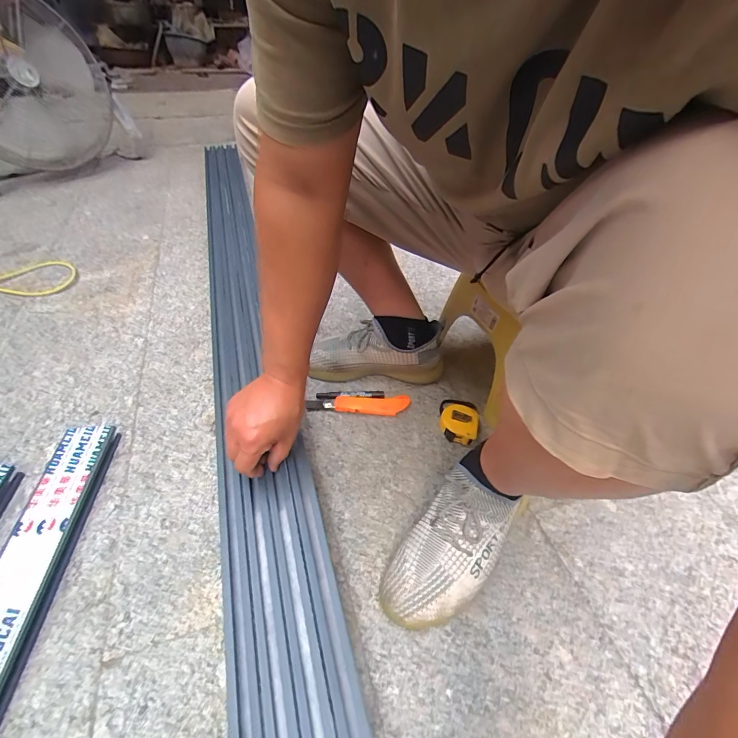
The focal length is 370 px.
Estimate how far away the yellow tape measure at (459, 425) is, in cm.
68.6
